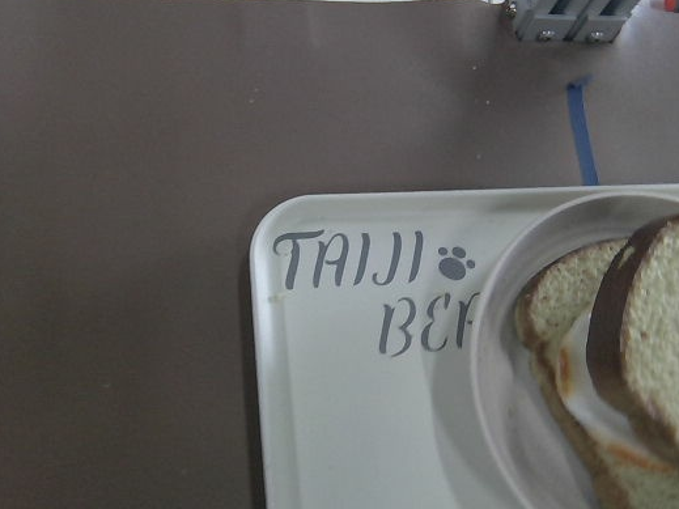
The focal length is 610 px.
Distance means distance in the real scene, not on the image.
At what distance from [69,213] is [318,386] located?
15.3cm

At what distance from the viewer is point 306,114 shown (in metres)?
0.346

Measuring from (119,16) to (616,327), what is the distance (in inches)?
12.19

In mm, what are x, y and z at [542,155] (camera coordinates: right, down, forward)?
(119, -58, 356)

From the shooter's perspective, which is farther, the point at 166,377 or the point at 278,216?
the point at 278,216

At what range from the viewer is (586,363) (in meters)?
0.276

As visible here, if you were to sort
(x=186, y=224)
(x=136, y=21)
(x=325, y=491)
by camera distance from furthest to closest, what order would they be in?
(x=136, y=21) > (x=186, y=224) > (x=325, y=491)

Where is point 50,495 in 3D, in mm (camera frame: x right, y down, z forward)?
(-128, 106, 269)

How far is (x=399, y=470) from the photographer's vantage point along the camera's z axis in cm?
28.9

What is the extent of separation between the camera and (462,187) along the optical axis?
343 millimetres

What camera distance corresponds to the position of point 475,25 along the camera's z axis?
0.380 meters

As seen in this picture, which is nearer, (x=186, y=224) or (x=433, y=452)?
(x=433, y=452)

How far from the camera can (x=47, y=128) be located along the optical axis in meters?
0.324

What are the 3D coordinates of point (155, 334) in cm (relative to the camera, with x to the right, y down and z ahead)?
(-9.0, 3.9, 29.7)

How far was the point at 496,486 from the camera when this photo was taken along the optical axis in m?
0.292

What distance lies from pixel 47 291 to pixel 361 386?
0.160m

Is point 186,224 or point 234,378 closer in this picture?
point 234,378

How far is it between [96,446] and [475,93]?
0.279m

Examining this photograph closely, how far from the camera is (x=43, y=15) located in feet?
1.135

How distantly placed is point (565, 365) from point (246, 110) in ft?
0.707

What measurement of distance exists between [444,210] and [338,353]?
100 millimetres

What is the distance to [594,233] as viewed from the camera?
1.105 ft

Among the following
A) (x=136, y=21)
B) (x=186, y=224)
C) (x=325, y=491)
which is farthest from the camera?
(x=136, y=21)
